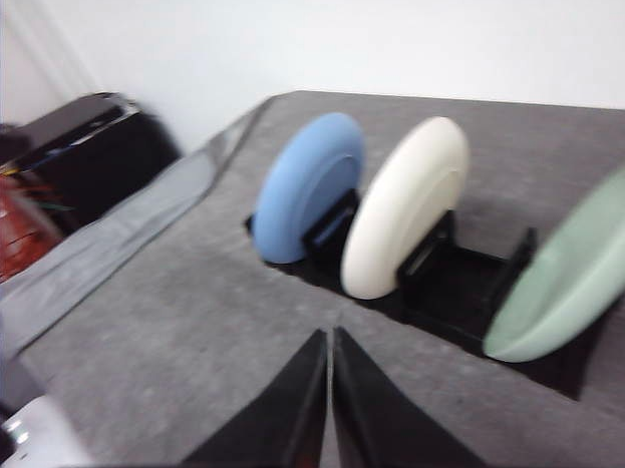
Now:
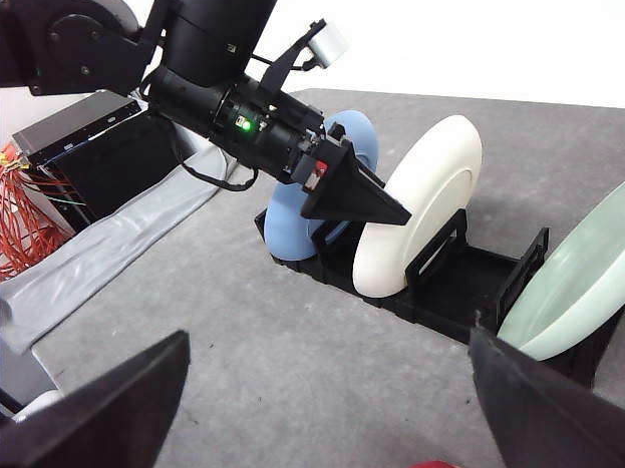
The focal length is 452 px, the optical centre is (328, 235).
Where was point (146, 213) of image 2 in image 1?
[135, 218]
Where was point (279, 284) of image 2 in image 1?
[269, 286]
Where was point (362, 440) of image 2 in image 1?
hidden
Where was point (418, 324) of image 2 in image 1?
[409, 325]
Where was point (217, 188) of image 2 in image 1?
[205, 192]
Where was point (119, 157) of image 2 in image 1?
[106, 161]
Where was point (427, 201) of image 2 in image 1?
[414, 203]
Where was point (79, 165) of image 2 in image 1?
[65, 169]
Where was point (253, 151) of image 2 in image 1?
moved
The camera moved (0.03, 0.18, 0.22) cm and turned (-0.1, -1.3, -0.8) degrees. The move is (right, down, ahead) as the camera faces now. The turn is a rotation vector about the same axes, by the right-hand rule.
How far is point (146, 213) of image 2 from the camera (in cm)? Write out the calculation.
In image 1: (135, 218)
Lens distortion: small
Corrected for the turn = (135, 218) rotated by (0.1, 1.3, 0.8) degrees = (147, 215)
Shift in y = 215 - 213 = 2 px, too small to triangulate
Depth by eye ≈ 85.3 cm
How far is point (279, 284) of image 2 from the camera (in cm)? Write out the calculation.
In image 1: (269, 286)
Lens distortion: small
Corrected for the turn = (269, 286) rotated by (0.1, 1.3, 0.8) degrees = (279, 284)
Shift in x = 279 - 279 = 0 px, too small to triangulate
Depth by eye ≈ 59.5 cm
